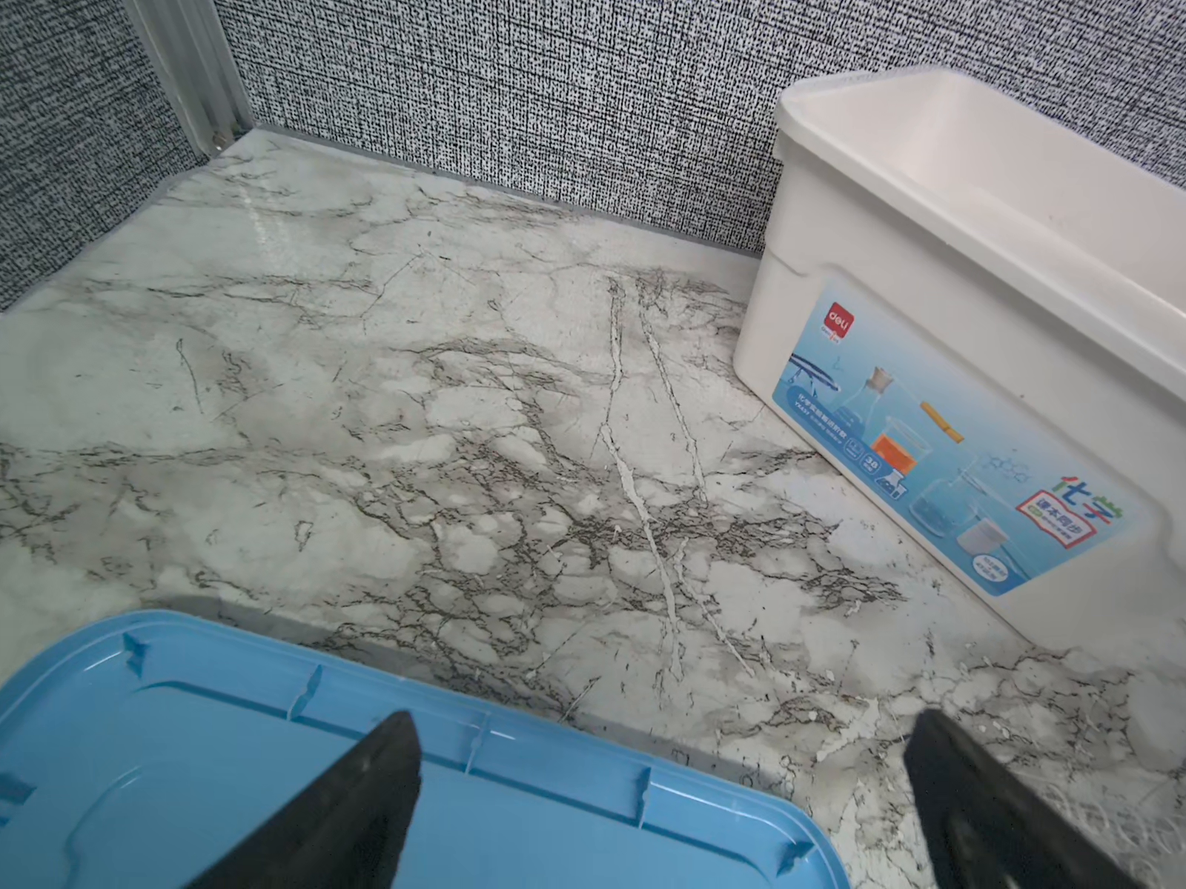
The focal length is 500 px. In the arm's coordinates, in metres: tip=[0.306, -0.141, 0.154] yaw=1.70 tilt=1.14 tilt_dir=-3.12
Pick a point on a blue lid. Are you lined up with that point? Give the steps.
Blue lid: at (168, 724)
Going straight down, the gripper lands at: (579, 812)
Gap right in the picture ≈ -0.162 m
Gap up in the picture ≈ 0.026 m
Picture right, in the arm's axes = (cos(yaw), sin(yaw)) = (cos(1.70), sin(1.70)) = (-0.129, 0.992)
Picture up, in the arm's axes = (-sin(yaw), cos(yaw)) = (-0.992, -0.129)
Move = gap right × picture right + gap up × picture up = -0.162 × (-0.129, 0.992) + 0.026 × (-0.992, -0.129) = (-0.005, -0.164) m
Goal = tip + move = (0.306, -0.141) + (-0.005, -0.164) = (0.301, -0.305) m
Length of the move = √((-0.005)² + (-0.164)²) = 0.164 m
Lined up (within 0.02 m)? 0.164 ≥ 0.02, so no
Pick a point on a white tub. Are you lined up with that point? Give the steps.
White tub: at (1102, 338)
Going straight down, the gripper lands at: (579, 812)
Gap right in the picture ≈ 0.173 m
Gap up in the picture ≈ 0.133 m
Picture right, in the arm's axes = (cos(yaw), sin(yaw)) = (cos(1.70), sin(1.70)) = (-0.129, 0.992)
Picture up, in the arm's axes = (-sin(yaw), cos(yaw)) = (-0.992, -0.129)
Move = gap right × picture right + gap up × picture up = 0.173 × (-0.129, 0.992) + 0.133 × (-0.992, -0.129) = (-0.154, 0.154) m
Goal = tip + move = (0.306, -0.141) + (-0.154, 0.154) = (0.152, 0.013) m
Length of the move = √((-0.154)² + 0.154²) = 0.218 m
Lined up (within 0.02 m)? 0.218 ≥ 0.02, so no
